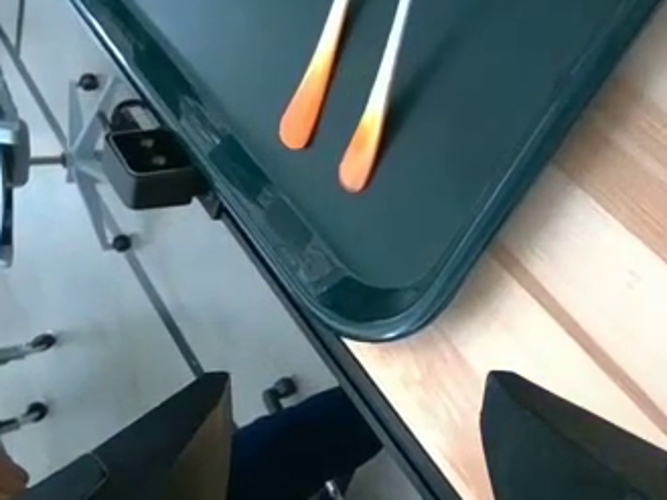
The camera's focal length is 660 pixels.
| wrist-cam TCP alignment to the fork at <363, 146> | 2.0 cm right, 1.0 cm up |
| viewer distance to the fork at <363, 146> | 31.2 cm |
